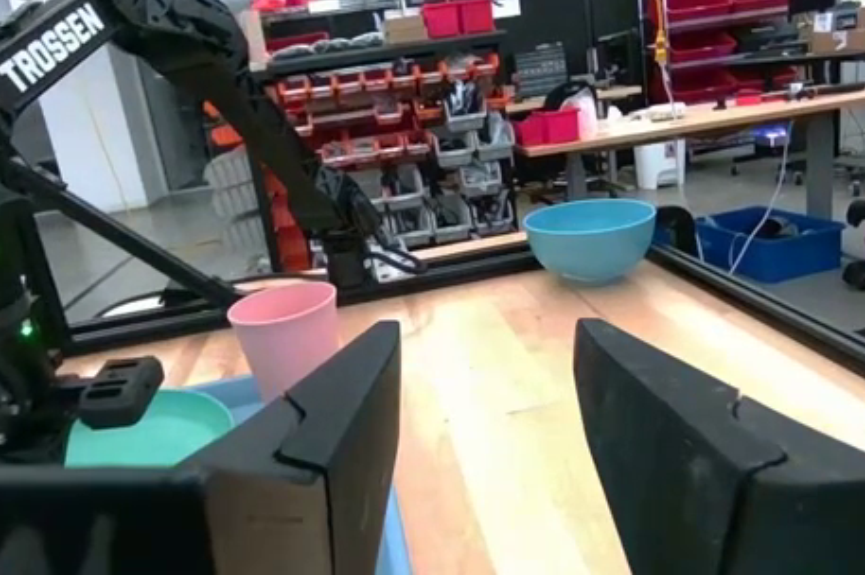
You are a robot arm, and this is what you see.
Turning the image 90 degrees clockwise, in which half would the pink cup at (286, 328) land, top or bottom? Top
If the blue bowl at (589, 239) were knocked straight sideways toward the closer of the photo's left and right edges, which edge would it head for, right or left? Right
